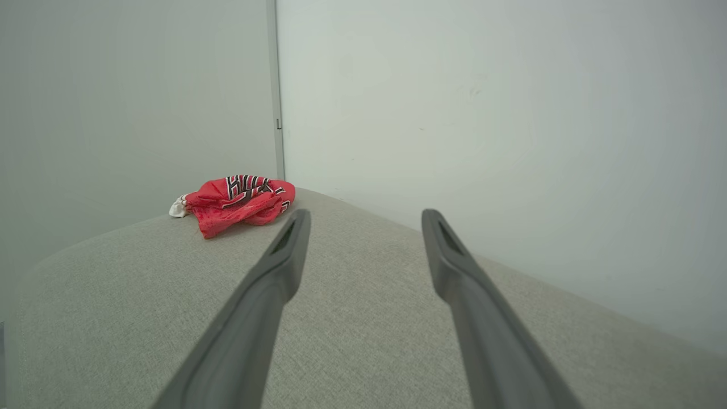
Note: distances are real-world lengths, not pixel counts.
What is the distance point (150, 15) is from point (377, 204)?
71.8cm

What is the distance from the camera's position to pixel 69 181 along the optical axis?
0.595m

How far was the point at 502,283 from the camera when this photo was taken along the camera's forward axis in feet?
1.250

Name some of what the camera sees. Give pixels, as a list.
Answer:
- garment (236, 203)

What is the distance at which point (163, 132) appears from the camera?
71.7cm

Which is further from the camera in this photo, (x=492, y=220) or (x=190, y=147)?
(x=190, y=147)

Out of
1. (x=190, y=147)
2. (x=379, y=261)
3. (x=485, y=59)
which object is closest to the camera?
(x=379, y=261)

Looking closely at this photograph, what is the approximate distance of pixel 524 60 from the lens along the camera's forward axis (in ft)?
1.617

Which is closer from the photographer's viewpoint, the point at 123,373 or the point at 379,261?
the point at 123,373

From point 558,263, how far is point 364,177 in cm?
49.4

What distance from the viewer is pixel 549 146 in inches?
19.61

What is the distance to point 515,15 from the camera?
0.486 meters

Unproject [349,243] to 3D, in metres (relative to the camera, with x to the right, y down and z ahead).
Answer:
(-0.022, 0.066, 0.438)

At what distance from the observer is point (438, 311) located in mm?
314

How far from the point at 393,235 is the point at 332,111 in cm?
47.9

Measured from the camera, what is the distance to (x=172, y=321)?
0.283 m

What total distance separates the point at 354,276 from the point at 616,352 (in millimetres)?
300

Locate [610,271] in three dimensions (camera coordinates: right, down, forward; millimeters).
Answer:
(441, 125, 479)
